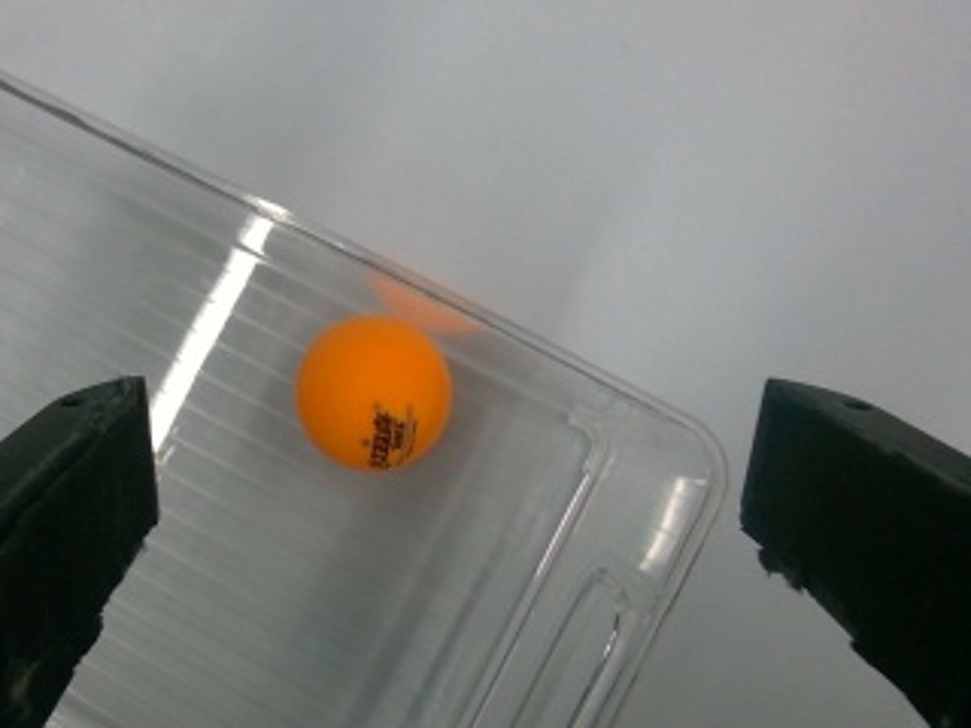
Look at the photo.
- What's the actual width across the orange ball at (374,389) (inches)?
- About 1.5in, judging by the image.
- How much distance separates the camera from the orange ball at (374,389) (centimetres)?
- It's 15.6cm away.
